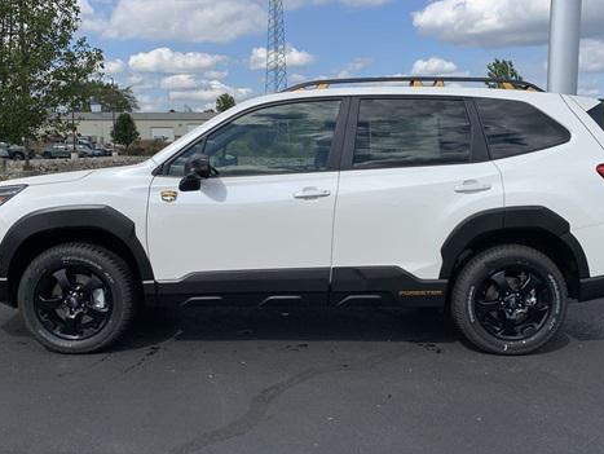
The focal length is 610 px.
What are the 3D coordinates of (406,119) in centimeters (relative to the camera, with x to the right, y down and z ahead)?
(75, -77, 432)

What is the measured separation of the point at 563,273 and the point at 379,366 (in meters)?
1.54

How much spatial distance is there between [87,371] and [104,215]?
3.48 feet

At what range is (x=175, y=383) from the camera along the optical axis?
392 cm

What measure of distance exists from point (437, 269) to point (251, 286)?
51.1 inches

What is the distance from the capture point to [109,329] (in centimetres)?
432

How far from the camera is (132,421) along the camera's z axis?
3.42m

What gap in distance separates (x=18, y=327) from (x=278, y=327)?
2122 mm

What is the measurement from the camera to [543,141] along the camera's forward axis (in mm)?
4301

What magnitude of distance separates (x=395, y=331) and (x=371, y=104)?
72.9 inches

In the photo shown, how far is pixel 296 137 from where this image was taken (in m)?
4.27

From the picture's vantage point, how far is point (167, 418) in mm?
3446

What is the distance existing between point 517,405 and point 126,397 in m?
2.35

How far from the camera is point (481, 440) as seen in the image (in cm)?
321

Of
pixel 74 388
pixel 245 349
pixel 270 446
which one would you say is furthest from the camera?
pixel 245 349

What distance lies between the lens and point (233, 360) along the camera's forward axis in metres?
4.31

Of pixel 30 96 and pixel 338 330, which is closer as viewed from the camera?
pixel 338 330

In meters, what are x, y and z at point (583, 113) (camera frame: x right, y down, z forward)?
(2.04, -0.82, 4.39)

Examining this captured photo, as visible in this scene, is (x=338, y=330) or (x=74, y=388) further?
(x=338, y=330)

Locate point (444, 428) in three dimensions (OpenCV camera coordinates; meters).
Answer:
(0.78, 1.10, 3.33)

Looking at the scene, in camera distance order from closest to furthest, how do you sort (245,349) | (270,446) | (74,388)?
(270,446) < (74,388) < (245,349)

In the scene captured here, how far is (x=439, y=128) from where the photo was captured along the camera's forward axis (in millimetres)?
4315

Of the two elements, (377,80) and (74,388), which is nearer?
(74,388)
